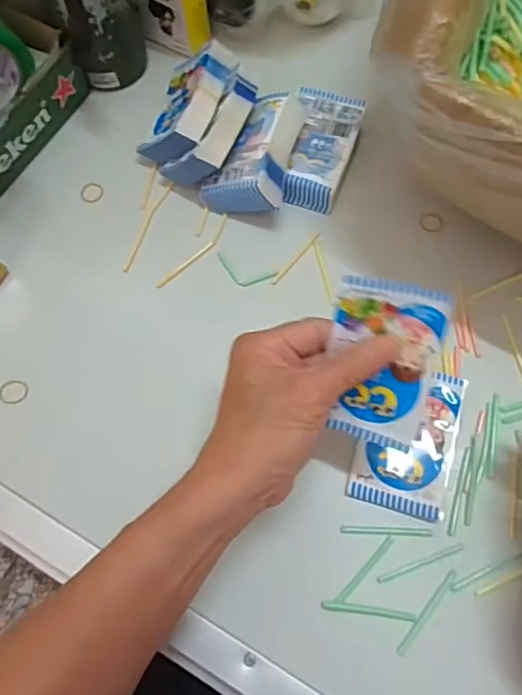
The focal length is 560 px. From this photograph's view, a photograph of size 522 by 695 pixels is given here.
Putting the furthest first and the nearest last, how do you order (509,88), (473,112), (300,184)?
(300,184) > (509,88) > (473,112)

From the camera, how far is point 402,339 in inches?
12.96

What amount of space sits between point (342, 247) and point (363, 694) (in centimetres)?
32.5

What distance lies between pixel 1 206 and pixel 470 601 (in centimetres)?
49.2

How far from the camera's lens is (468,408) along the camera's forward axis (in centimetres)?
42.9

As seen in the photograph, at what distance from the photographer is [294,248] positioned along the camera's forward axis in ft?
1.577

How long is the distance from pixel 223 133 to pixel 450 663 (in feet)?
1.379

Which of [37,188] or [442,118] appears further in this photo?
[37,188]

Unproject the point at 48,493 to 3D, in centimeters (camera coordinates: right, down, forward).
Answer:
(-18.4, 12.5, 51.3)

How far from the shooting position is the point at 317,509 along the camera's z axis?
1.351ft

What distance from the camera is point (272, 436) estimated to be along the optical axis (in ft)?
1.008

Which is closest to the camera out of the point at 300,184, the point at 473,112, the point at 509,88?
the point at 473,112

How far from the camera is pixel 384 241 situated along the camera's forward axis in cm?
47.7

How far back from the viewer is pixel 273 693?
39.2cm

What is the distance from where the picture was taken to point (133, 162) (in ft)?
1.667

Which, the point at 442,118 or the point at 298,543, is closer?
the point at 442,118

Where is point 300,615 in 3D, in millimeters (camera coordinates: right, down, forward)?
(28, 179, 398)

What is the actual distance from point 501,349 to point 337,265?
5.91 inches

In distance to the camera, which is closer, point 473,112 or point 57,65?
point 473,112

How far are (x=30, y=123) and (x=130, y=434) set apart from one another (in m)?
0.294

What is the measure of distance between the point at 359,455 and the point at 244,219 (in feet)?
0.724

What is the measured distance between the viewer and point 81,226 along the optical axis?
499 millimetres

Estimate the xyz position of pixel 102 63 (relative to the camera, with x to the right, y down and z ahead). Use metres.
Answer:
(-0.147, -0.265, 0.501)
